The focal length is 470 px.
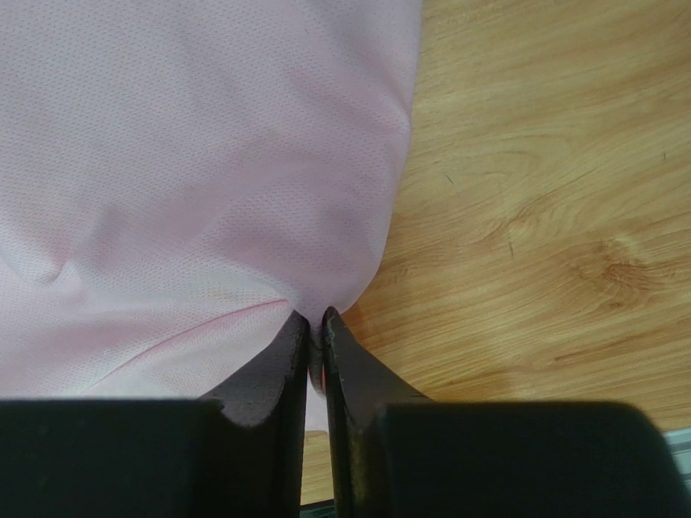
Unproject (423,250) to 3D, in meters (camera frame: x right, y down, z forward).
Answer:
(0.030, -0.004, 0.185)

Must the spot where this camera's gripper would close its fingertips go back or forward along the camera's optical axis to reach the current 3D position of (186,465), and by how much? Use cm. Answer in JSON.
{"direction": "back", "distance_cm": 11.6}

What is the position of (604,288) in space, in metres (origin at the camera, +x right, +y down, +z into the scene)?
(0.107, 0.012, 0.198)

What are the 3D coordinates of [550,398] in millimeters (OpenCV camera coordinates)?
(103, 71, 239)

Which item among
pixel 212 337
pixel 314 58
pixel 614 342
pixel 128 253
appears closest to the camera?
pixel 314 58

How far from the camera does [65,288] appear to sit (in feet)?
0.58

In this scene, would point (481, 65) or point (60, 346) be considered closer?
point (481, 65)

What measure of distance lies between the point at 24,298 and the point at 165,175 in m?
0.08

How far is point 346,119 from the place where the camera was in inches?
5.98

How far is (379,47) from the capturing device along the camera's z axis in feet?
0.46

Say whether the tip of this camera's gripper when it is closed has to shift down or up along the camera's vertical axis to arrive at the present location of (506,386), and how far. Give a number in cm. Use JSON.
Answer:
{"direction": "down", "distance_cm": 4.5}

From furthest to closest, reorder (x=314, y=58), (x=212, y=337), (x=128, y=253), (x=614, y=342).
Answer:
1. (x=614, y=342)
2. (x=212, y=337)
3. (x=128, y=253)
4. (x=314, y=58)

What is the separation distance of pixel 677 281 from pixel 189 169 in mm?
199

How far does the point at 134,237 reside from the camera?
6.57 inches

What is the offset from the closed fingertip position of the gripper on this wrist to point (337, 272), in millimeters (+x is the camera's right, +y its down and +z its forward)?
(6, -12, 27)

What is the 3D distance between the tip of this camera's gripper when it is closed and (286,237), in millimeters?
35

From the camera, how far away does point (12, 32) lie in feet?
0.43

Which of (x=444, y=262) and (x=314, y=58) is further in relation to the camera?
(x=444, y=262)

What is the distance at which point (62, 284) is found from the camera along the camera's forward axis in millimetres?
175

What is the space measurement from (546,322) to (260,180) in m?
0.14

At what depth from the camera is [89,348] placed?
0.19 m

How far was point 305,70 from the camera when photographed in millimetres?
142

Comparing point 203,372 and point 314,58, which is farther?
point 203,372

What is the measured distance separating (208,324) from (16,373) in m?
0.10

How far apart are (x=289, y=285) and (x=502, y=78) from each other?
0.337 ft

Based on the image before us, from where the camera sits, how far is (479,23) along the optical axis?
14.2 cm
